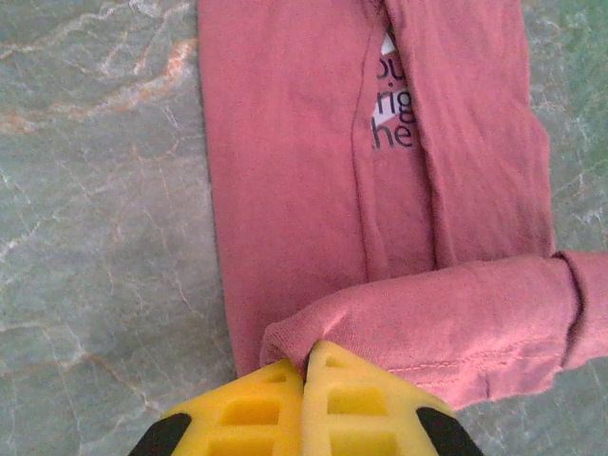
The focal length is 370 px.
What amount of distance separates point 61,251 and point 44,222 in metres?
0.014

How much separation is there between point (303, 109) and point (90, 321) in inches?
5.59

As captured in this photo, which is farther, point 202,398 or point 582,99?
point 582,99

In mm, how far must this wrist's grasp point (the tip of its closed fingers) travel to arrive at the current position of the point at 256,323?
87

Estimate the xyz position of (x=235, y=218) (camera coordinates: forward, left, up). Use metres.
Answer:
(0.179, 0.031, 0.005)

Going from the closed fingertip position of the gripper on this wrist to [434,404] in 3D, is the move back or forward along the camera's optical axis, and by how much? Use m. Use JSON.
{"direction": "back", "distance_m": 0.029}

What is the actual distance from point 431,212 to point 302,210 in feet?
0.260

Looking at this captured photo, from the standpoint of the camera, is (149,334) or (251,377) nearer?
(251,377)

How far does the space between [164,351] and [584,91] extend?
1.151ft

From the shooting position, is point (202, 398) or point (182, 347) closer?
point (202, 398)

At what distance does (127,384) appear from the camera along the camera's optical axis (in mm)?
162

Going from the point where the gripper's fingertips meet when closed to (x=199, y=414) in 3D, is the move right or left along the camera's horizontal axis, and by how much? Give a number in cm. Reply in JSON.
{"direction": "left", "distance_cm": 1.8}

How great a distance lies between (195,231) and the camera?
0.176m

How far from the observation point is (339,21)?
21.0 cm

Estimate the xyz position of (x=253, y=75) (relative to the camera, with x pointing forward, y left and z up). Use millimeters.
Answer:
(188, 23, 77)

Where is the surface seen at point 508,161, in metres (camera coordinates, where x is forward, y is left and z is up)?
(0.239, -0.135, 0.043)

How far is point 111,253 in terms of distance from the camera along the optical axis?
16.3 cm

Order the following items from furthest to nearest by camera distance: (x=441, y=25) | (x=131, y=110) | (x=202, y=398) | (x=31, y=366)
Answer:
1. (x=441, y=25)
2. (x=131, y=110)
3. (x=31, y=366)
4. (x=202, y=398)

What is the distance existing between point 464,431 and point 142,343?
0.145 m

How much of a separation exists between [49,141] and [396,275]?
0.178m

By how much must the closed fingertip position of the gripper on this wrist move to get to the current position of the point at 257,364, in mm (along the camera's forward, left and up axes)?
(82, 21, -29)

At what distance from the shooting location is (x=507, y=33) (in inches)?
9.76

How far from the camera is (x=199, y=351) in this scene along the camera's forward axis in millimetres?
173

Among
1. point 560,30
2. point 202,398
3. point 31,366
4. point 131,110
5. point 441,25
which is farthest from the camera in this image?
point 560,30

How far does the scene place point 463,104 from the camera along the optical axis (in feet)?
0.747

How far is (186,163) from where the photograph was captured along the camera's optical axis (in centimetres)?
17.7

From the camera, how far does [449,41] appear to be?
0.747 feet
